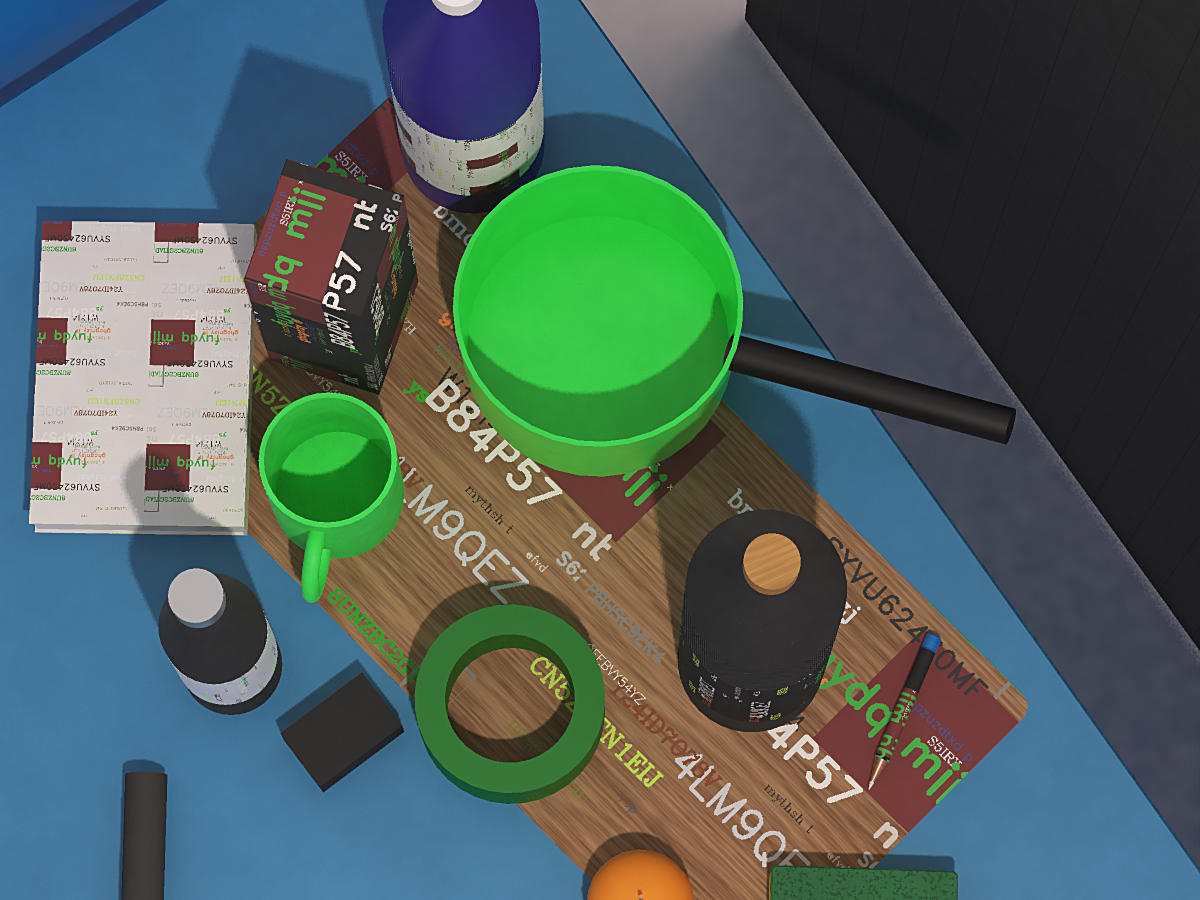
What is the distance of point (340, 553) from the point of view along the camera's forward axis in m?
2.49

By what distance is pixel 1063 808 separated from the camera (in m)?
2.48

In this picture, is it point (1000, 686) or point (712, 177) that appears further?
point (712, 177)

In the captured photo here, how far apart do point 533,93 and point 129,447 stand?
13.03 inches

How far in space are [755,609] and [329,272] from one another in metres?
0.32

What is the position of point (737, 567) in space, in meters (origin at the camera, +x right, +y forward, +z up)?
(0.073, 2.218, -0.062)

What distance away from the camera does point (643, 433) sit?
2.52 m

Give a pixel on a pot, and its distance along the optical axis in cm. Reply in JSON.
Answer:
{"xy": [634, 328], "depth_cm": 253.3}

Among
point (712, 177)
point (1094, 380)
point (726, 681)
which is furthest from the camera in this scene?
point (712, 177)

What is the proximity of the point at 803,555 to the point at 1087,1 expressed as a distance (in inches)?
21.67

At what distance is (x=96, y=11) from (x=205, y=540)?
34.2cm

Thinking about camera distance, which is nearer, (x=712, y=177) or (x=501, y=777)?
(x=501, y=777)

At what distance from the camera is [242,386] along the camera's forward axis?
2502mm

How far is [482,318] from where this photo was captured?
253.5cm

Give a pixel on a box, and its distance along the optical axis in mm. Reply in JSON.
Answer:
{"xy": [332, 276], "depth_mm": 2345}

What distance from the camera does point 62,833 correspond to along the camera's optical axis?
247.2 cm

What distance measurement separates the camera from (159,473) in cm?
249.0

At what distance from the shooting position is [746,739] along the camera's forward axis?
2484 mm

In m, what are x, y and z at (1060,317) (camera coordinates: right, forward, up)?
(0.347, 3.149, 0.100)
